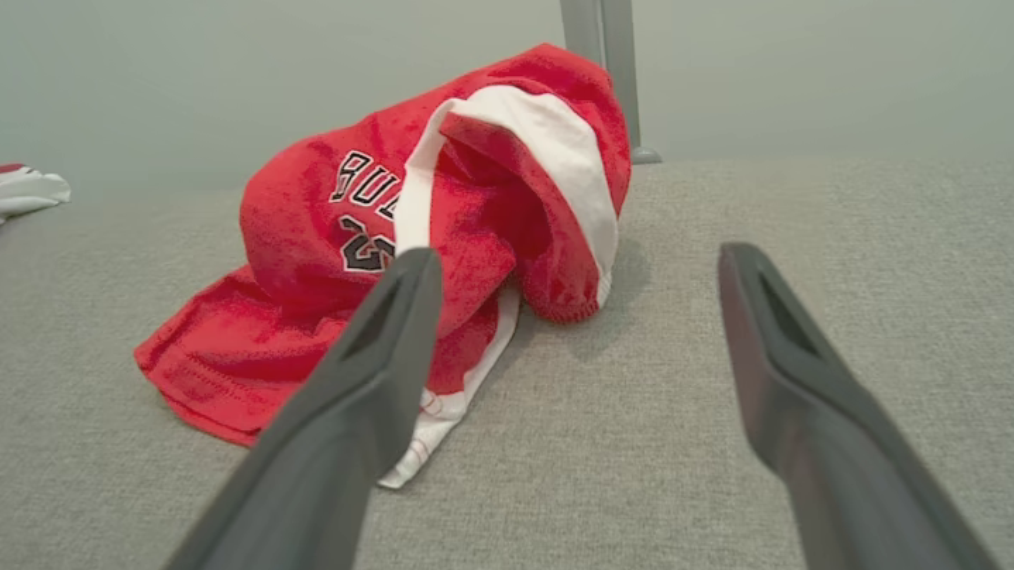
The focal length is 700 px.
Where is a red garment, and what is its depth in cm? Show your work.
Location: (475, 174)
Edge pixels: (210, 432), (608, 80)
Apparent span = √((608 − 210)² + (432 − 80)²) = 531 px
Real span ≈ 22.7 cm
Distance from the camera = focal length × real span ÷ apparent span = 700 × 22.7 ÷ 531 = 29.9 cm
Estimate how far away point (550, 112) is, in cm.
27.9
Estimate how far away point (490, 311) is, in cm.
31.9
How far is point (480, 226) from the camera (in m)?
0.288
